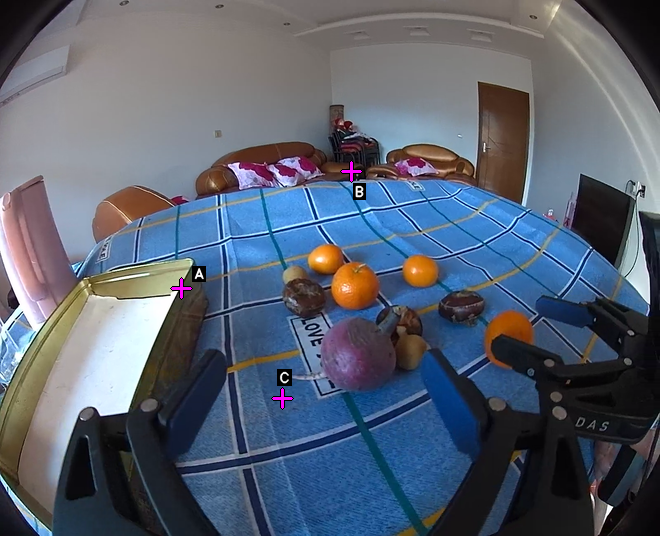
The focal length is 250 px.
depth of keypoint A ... 19.6 centimetres.
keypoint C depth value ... 16.2 centimetres.
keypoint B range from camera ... 316.7 centimetres.
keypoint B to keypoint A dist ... 336.6 centimetres.
